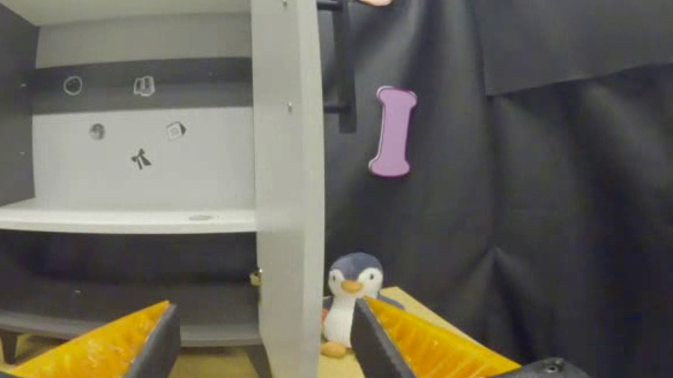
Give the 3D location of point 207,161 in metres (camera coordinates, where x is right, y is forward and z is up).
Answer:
(-0.279, 0.764, 0.066)

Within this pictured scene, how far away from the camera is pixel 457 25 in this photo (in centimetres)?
109.3

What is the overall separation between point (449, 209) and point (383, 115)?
405 mm

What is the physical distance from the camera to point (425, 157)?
45.02 inches

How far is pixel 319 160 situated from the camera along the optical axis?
268mm

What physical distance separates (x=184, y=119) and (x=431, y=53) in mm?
824

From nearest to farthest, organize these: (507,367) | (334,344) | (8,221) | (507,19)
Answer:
(507,367), (8,221), (334,344), (507,19)

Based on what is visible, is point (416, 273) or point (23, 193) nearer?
point (23, 193)

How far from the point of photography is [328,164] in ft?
3.57

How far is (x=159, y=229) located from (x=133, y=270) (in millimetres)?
400

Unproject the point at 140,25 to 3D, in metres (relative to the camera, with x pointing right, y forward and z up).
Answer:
(-0.415, 0.650, 0.408)

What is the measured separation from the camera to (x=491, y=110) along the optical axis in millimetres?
1143

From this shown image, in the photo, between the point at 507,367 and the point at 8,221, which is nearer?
the point at 507,367

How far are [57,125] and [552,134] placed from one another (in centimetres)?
127.2

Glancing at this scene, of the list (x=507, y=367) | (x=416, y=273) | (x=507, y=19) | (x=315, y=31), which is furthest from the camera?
(x=416, y=273)

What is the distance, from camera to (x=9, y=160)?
0.50m

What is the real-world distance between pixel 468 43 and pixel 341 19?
100.1 centimetres

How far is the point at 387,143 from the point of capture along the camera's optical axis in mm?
1116

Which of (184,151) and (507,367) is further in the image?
(184,151)

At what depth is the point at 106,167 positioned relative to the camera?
682 mm

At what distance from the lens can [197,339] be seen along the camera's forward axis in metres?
0.53

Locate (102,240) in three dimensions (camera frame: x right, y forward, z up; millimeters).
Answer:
(-526, 714, -146)

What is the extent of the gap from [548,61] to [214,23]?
2.969 ft
